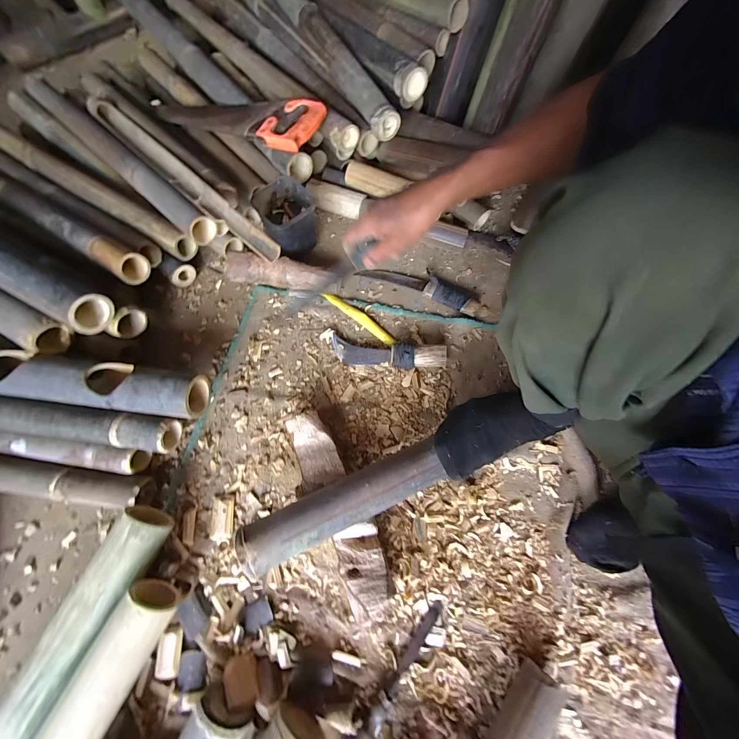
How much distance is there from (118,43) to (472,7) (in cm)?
114.3

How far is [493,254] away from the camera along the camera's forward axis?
0.75 m

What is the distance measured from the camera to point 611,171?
15.3 centimetres

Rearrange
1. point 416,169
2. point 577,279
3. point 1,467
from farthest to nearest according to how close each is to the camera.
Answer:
point 416,169 → point 1,467 → point 577,279

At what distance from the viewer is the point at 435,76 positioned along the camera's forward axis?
0.70 m

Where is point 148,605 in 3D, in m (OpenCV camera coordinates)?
(-0.300, 0.319, 0.423)

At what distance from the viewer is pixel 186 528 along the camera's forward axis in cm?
53.7

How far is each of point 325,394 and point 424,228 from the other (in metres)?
0.37

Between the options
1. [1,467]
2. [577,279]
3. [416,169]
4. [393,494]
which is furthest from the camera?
[416,169]

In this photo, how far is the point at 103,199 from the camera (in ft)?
2.18

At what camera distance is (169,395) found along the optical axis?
0.51 metres

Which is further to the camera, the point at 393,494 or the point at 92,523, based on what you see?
the point at 92,523

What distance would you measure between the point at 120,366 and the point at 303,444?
1.139ft

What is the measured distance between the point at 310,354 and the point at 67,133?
31.81 inches

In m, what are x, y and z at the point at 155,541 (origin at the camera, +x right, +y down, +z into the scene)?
(-0.323, 0.259, 0.470)

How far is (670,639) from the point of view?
0.34m

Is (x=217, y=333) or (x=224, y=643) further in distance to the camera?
(x=217, y=333)

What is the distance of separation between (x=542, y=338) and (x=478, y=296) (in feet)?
1.81

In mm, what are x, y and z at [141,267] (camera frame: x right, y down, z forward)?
(-432, -193, 591)

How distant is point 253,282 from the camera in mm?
707

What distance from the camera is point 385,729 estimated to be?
440 mm

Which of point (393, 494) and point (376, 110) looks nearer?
point (393, 494)

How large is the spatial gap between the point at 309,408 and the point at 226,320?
283mm
